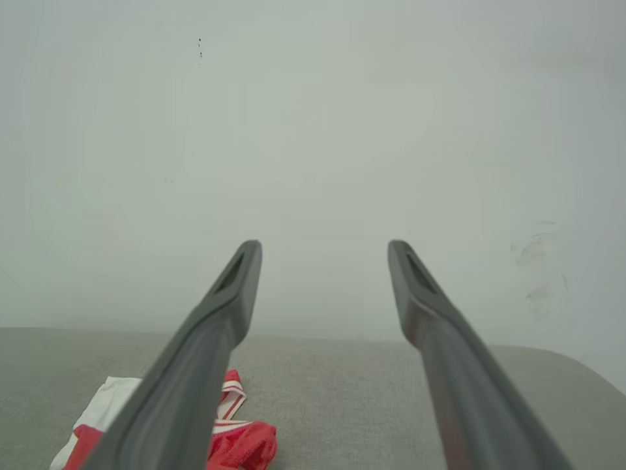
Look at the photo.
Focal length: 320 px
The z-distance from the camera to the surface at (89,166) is 68.6 cm.
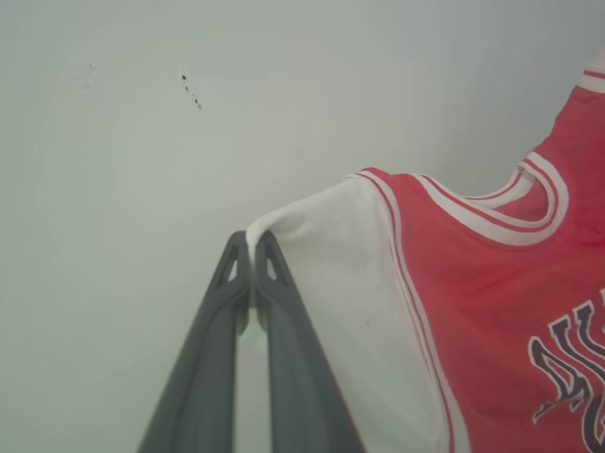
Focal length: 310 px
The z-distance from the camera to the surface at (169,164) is 35.8 cm.
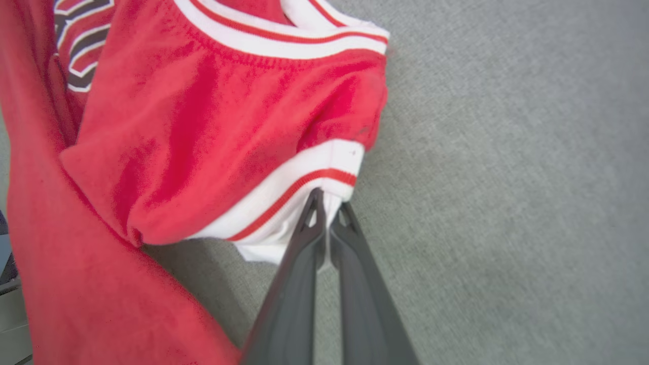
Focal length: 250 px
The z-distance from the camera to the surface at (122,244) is 10.8 cm.
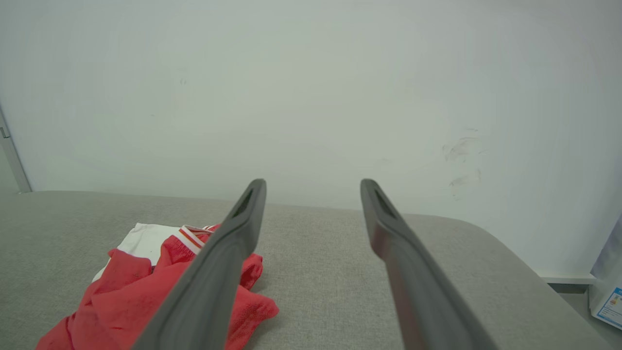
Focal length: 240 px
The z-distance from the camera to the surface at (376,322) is 25.7 cm.
